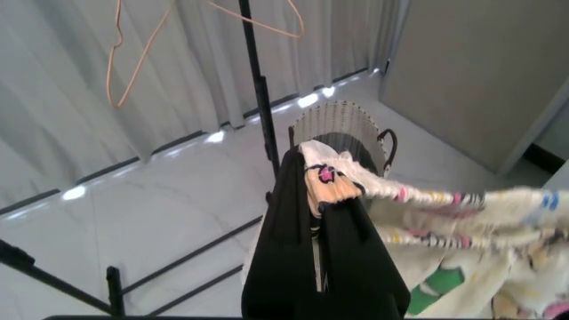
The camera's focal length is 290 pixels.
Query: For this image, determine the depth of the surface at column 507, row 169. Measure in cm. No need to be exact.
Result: 132
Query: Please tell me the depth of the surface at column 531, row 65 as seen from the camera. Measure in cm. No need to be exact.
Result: 111
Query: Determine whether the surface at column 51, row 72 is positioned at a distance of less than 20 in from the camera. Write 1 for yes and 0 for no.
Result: 0
